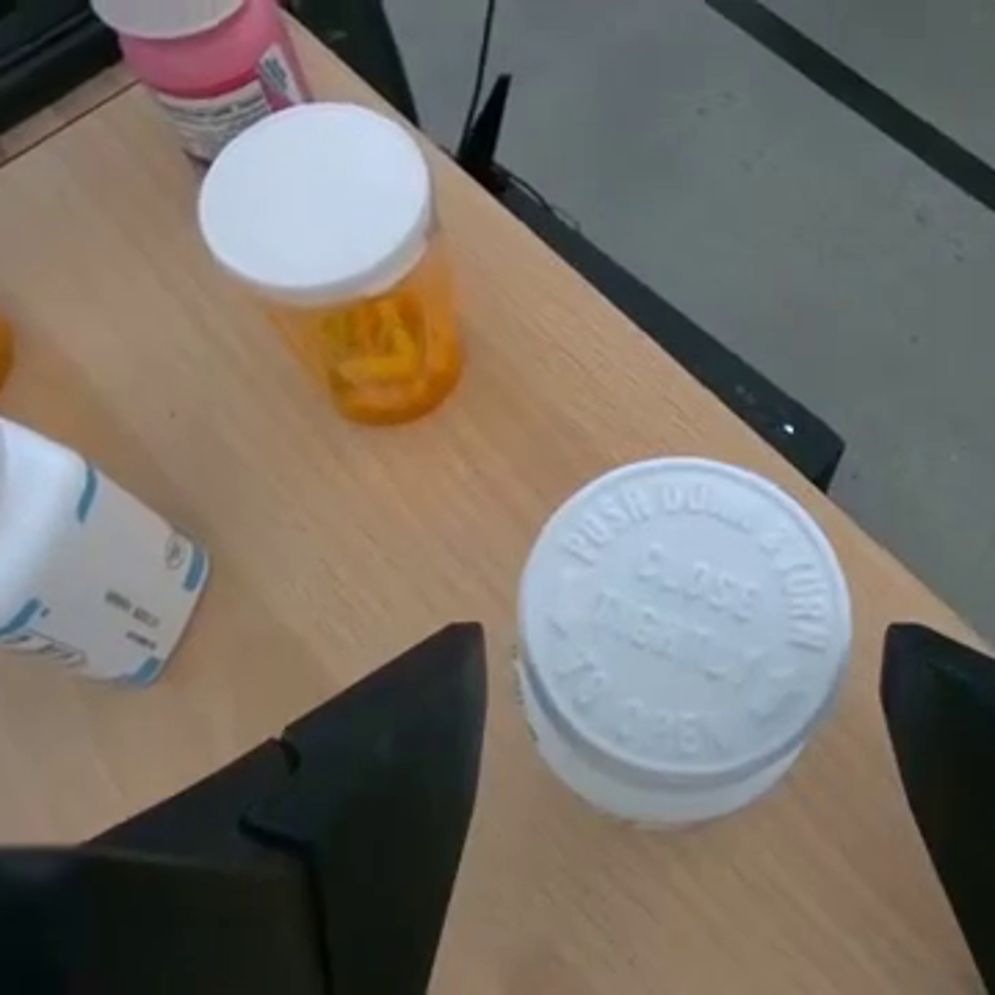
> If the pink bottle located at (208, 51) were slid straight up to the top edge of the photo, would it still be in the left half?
yes
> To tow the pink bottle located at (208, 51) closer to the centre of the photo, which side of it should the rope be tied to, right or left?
right
